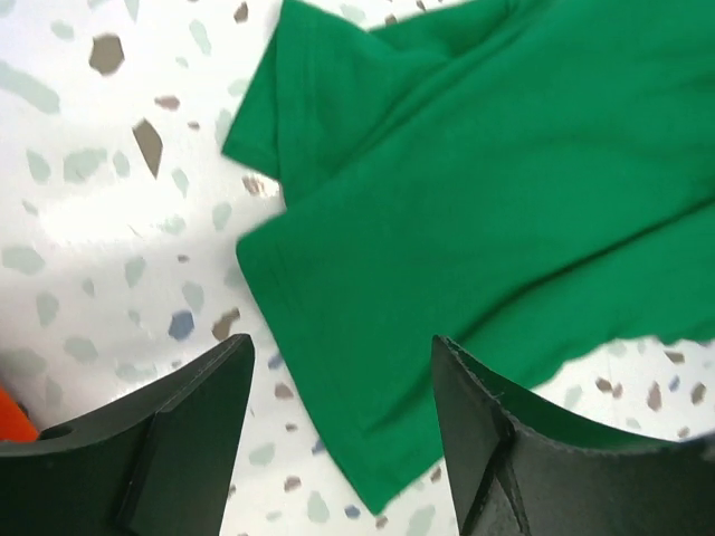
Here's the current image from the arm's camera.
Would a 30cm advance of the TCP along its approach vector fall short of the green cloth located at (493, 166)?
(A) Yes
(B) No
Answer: B
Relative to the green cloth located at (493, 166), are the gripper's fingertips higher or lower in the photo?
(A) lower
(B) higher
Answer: A
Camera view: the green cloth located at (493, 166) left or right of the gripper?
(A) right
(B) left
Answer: A
